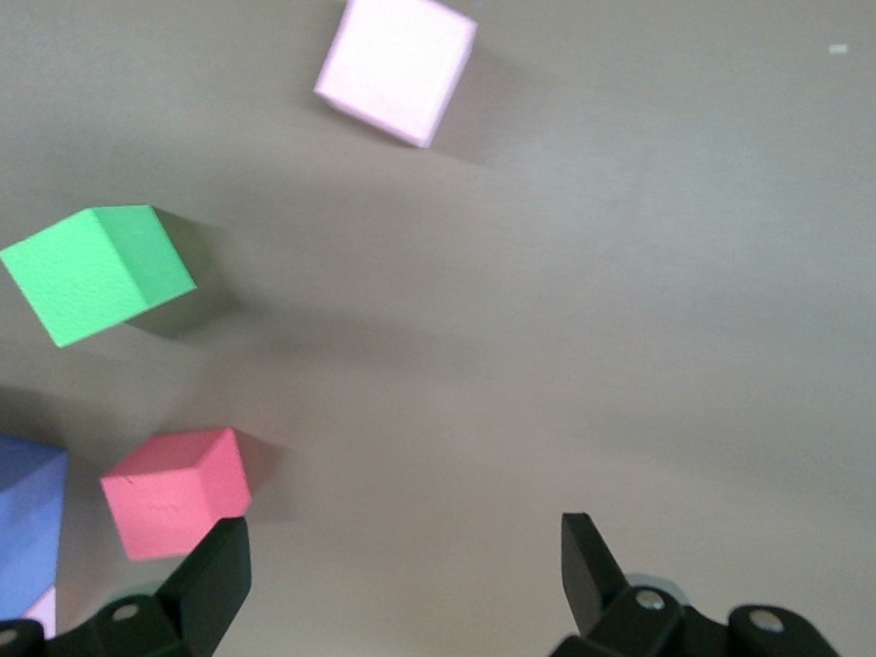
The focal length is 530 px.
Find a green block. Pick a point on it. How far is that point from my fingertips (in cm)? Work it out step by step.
Where the fingertips would meet: pixel (406, 523), depth ~ 16.4 cm
Green block: pixel (104, 266), depth ~ 28.9 cm
Forward = object depth - fingertip depth = 28.9 - 16.4 = 12.5 cm
Right of the fingertips ~ -17.4 cm
Down from the fingertips ~ -9.5 cm
Straight-line distance = sqrt(forward**2 + right**2 + down**2) = sqrt(12.5**2 + (-17.4)**2 + (-9.5)**2) = 23.4 cm
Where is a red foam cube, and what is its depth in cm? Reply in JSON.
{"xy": [181, 482], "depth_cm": 32.6}
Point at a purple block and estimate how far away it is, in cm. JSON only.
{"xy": [32, 466], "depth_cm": 35.8}
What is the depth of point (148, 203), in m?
0.340
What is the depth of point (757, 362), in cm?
36.8
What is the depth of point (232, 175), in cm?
33.5
